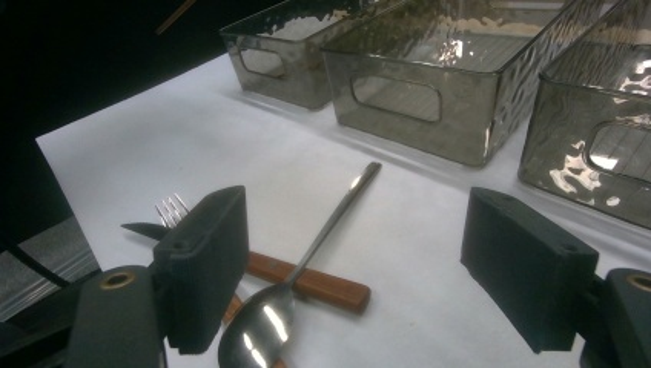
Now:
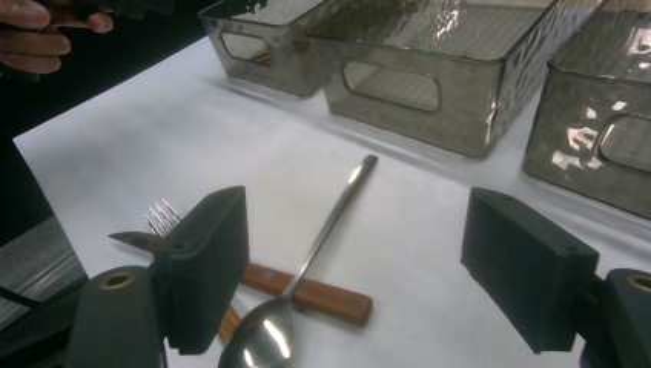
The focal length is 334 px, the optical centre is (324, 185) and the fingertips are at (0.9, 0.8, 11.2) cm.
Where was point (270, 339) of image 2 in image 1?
[269, 324]
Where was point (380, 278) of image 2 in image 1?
[378, 270]
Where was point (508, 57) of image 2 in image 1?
[504, 70]
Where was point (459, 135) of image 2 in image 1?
[460, 146]
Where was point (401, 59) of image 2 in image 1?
[406, 72]
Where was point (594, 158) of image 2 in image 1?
[585, 166]
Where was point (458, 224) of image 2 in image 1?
[457, 226]
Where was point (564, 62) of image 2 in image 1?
[556, 76]
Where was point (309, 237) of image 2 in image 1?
[312, 233]
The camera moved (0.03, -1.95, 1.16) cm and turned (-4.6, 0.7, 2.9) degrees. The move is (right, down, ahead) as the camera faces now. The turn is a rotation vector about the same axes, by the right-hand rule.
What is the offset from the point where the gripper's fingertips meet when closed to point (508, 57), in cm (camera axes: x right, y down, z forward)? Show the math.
In image 1: (504, 70)
Lens distortion: small
Corrected for the turn = (504, 70) rotated by (4.6, -0.7, -2.9) degrees = (498, 31)
Disparity in y = 31 - 57 = -26 px
Pixels from centre = 31 - 185 = -154 px
Depth = (focal length * move down - pixels from centre * move ahead) / disparity = (334 * (-1.95) - (-154) * 1.16) / (-26) = (-651.3 - (-178.64)) / (-26) = -472.66 / (-26) = 18.2 cm
Right of the camera ≈ 10.2 cm
Down from the camera ≈ -7.0 cm
From the fingertips = (right, down, depth) - fingertips = (10.2, -7.0, 18.2) - (0.9, 0.8, 11.2) = (9.3, -7.8, 7.0) cm
Between the fingers? no
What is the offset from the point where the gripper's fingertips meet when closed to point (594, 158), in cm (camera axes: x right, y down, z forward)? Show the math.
In image 1: (585, 166)
Lens distortion: small
Corrected for the turn = (585, 166) rotated by (4.6, -0.7, -2.9) degrees = (579, 126)
Disparity in y = 126 - 158 = -32 px
Pixels from centre = 126 - 185 = -59 px
Depth = (focal length * move down - pixels from centre * move ahead) / disparity = (334 * (-1.95) - (-59) * 1.16) / (-32) = (-651.3 - (-68.44)) / (-32) = -582.86 / (-32) = 18.2 cm
Right of the camera ≈ 14.9 cm
Down from the camera ≈ -1.5 cm
From the fingertips = (right, down, depth) - fingertips = (14.9, -1.5, 18.2) - (0.9, 0.8, 11.2) = (14.0, -2.3, 7.0) cm
Between the fingers? no
